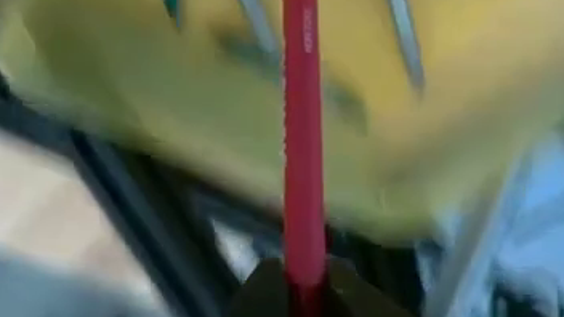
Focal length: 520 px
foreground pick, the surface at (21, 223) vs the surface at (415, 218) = The surface at (415, 218).
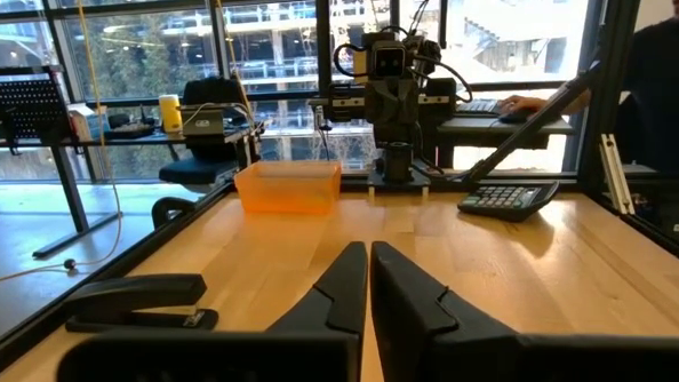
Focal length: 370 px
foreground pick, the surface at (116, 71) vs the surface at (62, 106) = The surface at (62, 106).
